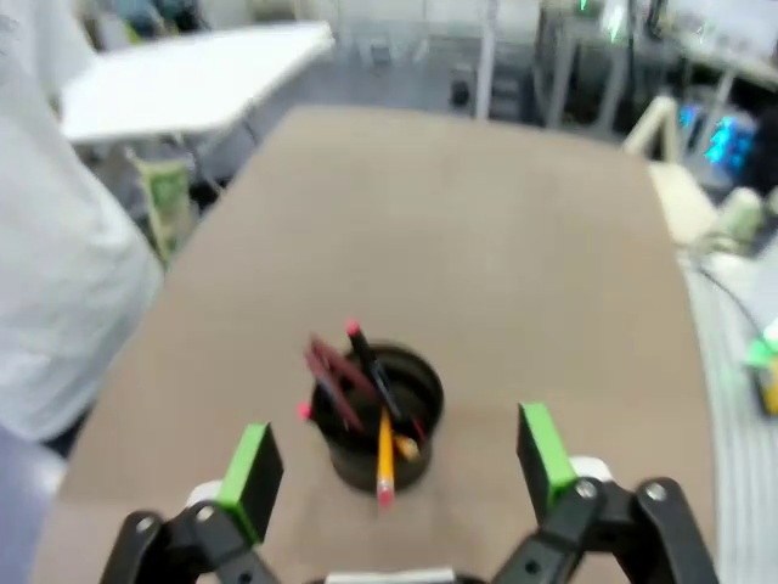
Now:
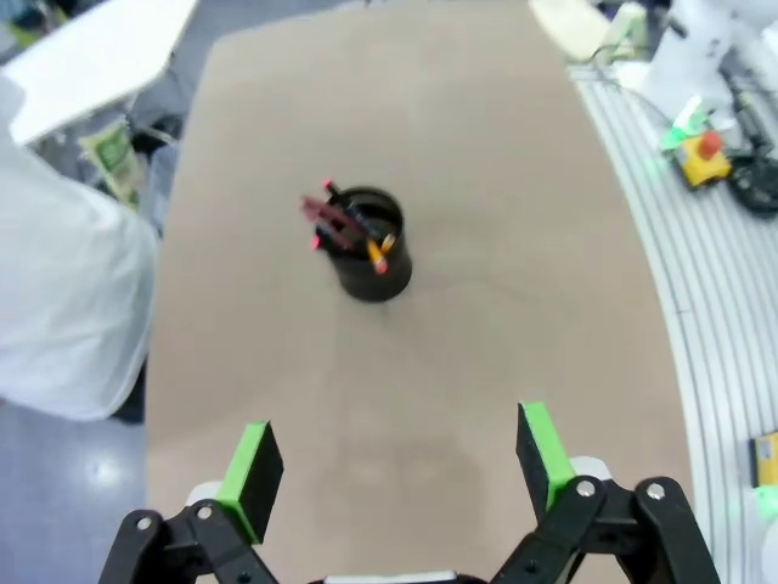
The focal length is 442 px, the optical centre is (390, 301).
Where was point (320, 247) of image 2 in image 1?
[311, 419]
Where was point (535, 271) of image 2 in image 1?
hidden
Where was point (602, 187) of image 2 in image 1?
[689, 409]
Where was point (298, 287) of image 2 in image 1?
[278, 437]
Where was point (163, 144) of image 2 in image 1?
[216, 198]
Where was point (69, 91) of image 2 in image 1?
[134, 105]
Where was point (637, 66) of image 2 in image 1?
[739, 261]
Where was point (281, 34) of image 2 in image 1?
[364, 123]
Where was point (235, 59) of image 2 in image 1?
[306, 133]
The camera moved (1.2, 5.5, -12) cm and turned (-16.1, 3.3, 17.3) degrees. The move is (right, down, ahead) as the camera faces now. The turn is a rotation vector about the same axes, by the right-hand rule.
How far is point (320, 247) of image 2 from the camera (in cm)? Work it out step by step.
Same point in image 1: (311, 419)
Lens distortion: small
With the camera's turn undone = (311, 419) rotated by (16.1, -3.3, -17.3) degrees = (308, 316)
Shift in y = 316 - 247 = 69 px
Pixels from centre = 316 - 301 = 15 px
Depth = (focal length · move down - pixels from centre · move ahead) / shift = (442 · 5.5 - 15 · (-12)) / 69 = (2431 - (-180)) / 69 = 2611 / 69 = 37.8 cm
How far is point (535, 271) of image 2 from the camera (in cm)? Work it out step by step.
Same point in image 1: hidden, so can't triangulate
Depth by eye ≈ 46.6 cm
